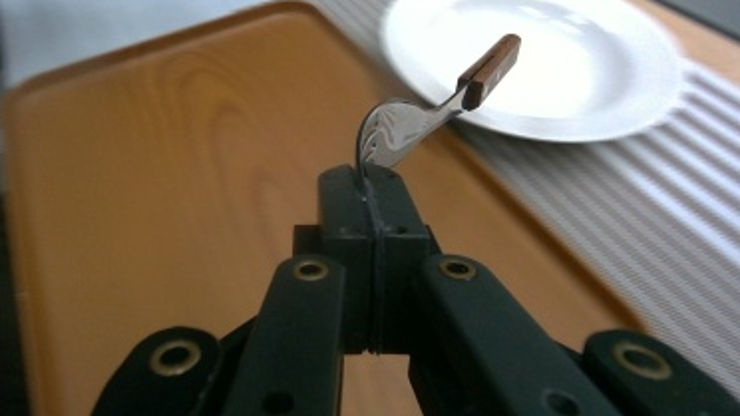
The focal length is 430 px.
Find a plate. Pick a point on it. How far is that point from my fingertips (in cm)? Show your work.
Where the fingertips would meet: at (351, 201), depth ≈ 11.2 cm
Plate: at (589, 88), depth ≈ 31.6 cm
Forward = object depth - fingertip depth = 31.6 - 11.2 = 20.4 cm
Right of the fingertips ≈ 19.2 cm
Down from the fingertips ≈ -7.1 cm
Total distance = sqrt(forward^2 + right^2 + down^2) = sqrt(20.4^2 + 19.2^2 + (-7.1)^2) = 28.9 cm
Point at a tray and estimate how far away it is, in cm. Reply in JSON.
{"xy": [176, 138], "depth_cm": 30.2}
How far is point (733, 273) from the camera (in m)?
0.235
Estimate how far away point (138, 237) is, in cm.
25.3
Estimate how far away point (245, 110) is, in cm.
31.8
